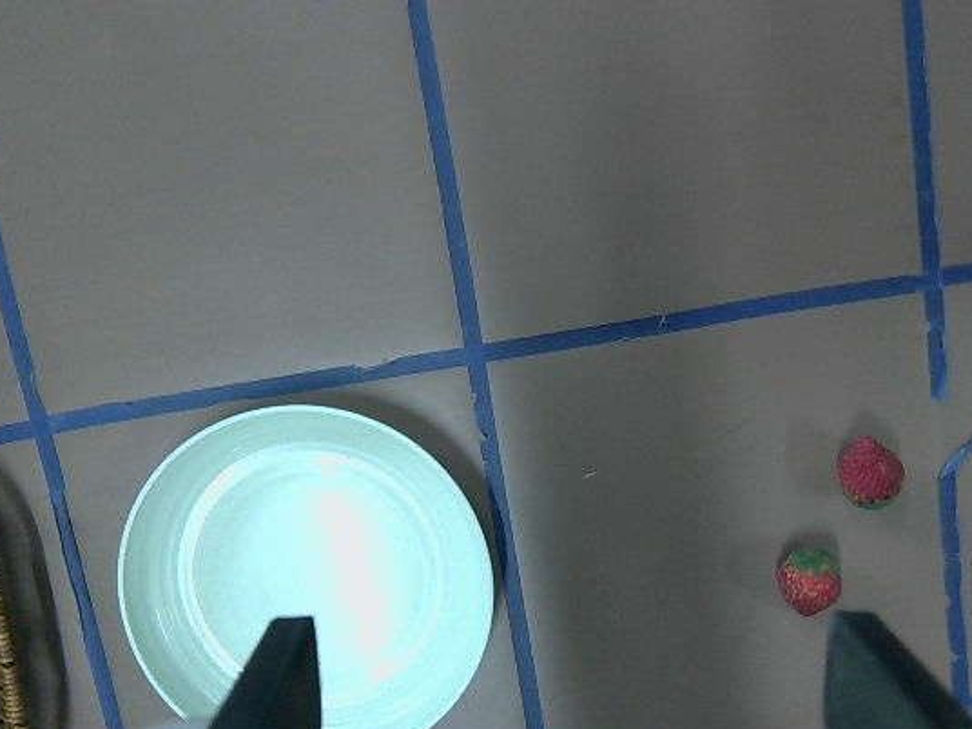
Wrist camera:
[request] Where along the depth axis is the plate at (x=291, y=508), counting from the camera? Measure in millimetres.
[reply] approximately 457 mm
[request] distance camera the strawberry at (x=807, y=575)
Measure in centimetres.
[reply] approximately 43.7 cm
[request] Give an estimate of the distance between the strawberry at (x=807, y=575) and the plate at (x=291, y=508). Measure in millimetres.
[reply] approximately 274 mm
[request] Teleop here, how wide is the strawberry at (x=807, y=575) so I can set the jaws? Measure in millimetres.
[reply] approximately 31 mm
